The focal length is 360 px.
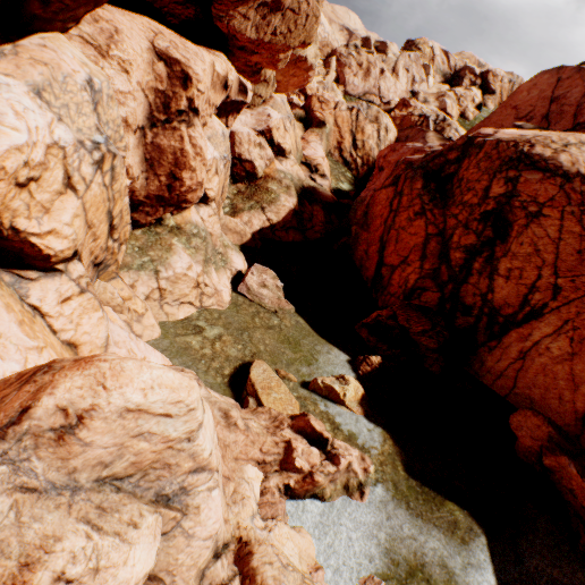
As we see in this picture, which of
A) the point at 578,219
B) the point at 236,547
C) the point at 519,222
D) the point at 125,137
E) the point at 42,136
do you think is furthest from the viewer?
the point at 519,222

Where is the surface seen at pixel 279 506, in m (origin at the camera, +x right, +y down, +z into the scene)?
(-0.42, 6.29, 10.87)

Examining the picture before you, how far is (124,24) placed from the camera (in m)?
12.5

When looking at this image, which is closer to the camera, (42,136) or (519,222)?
(42,136)

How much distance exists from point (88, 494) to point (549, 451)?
14641 millimetres

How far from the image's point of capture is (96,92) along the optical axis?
32.5ft

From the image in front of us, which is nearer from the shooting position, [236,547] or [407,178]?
[236,547]

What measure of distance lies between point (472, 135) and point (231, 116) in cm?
1596

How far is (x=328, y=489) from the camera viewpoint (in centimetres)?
1201

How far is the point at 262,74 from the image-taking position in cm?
2867

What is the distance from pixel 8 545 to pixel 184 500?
2.96 m

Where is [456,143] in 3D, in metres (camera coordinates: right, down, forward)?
(9.88, -9.09, 22.19)

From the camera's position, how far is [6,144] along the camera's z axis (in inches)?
266

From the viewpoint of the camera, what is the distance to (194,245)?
707 inches

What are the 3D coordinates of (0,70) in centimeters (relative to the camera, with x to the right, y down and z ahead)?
(-676, -513, 798)

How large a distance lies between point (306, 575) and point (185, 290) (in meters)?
12.0

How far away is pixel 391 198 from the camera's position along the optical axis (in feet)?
81.0

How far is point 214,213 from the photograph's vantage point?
20.6m

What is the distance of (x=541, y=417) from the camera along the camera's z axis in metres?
14.6

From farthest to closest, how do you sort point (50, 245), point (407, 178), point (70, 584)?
point (407, 178)
point (50, 245)
point (70, 584)

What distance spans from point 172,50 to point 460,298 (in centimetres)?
1803

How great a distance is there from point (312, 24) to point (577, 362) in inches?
918

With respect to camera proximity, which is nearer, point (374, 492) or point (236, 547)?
point (236, 547)
